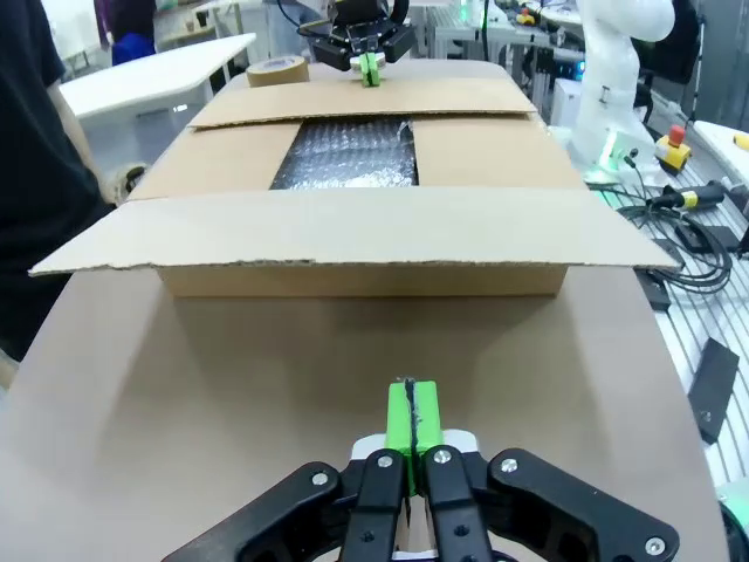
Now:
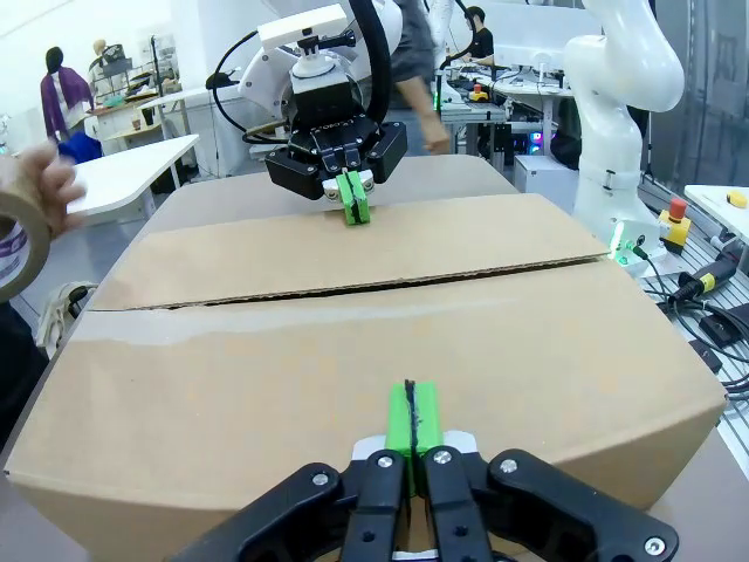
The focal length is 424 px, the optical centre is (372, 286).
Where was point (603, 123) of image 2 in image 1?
[604, 47]
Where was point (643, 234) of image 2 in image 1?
[636, 148]
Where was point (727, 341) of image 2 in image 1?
[697, 248]
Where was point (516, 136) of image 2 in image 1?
[562, 62]
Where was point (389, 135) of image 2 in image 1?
[400, 31]
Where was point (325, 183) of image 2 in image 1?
[352, 59]
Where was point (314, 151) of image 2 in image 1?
[346, 40]
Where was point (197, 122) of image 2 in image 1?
[250, 25]
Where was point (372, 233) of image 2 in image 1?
[380, 93]
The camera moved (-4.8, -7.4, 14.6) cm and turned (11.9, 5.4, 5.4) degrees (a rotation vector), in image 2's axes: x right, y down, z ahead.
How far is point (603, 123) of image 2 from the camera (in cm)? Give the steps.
In image 1: (604, 47)
Lens distortion: too large to triangulate
Depth ≈ 57.8 cm
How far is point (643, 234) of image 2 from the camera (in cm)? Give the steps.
In image 1: (636, 148)
Lens distortion: too large to triangulate
Depth ≈ 65.3 cm
